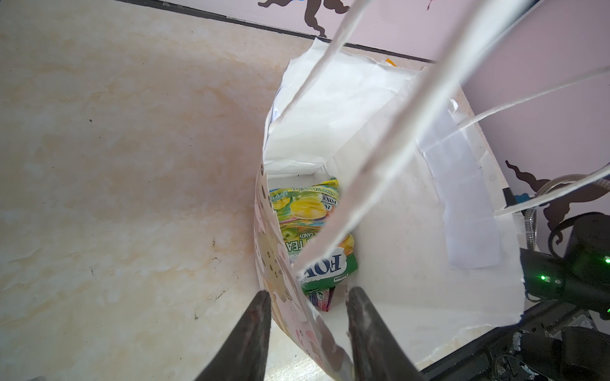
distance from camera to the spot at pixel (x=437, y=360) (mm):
382
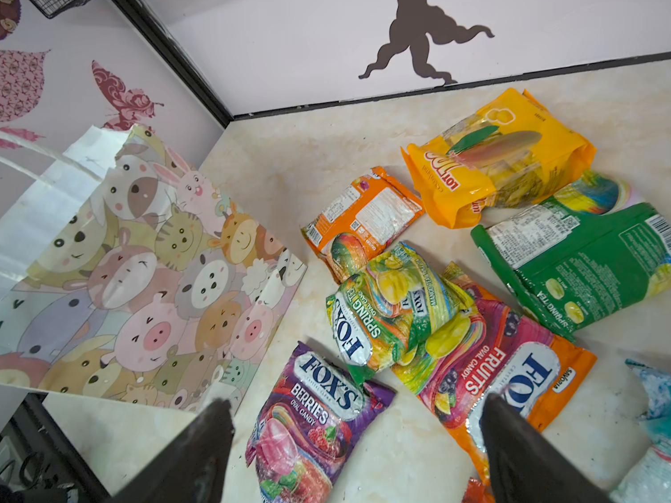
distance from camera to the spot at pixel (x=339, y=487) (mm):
306
